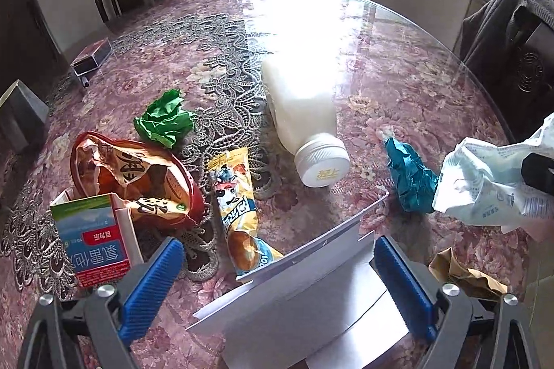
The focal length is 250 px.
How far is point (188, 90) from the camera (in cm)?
28.8
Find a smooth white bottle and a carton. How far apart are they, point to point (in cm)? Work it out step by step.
Smooth white bottle: at (301, 111), depth ≈ 19.0 cm
Carton: at (92, 240), depth ≈ 13.9 cm
Gap in the image plane ≈ 18.4 cm
Depth gap = 19.0 - 13.9 = 5.1 cm
Distance = √(gap in the image plane² + depth gap²) = √(18.4² + 5.1²) = 19.1 cm
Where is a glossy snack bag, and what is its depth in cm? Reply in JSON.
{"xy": [132, 176], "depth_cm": 18.1}
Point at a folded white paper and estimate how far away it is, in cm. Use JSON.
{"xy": [298, 304], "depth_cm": 15.7}
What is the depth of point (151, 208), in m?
0.168
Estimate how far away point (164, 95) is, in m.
0.237
